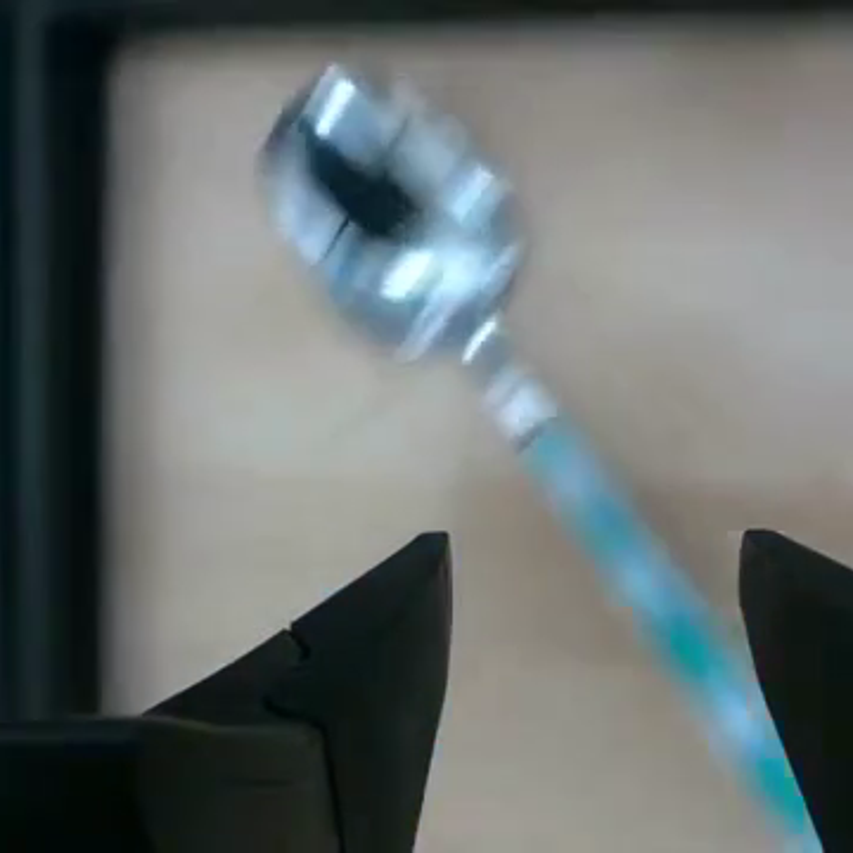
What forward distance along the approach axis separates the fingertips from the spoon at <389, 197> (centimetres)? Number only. 7
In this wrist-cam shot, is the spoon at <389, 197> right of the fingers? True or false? false
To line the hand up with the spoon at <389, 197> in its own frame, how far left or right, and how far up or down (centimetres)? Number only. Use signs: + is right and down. [-4, -5]
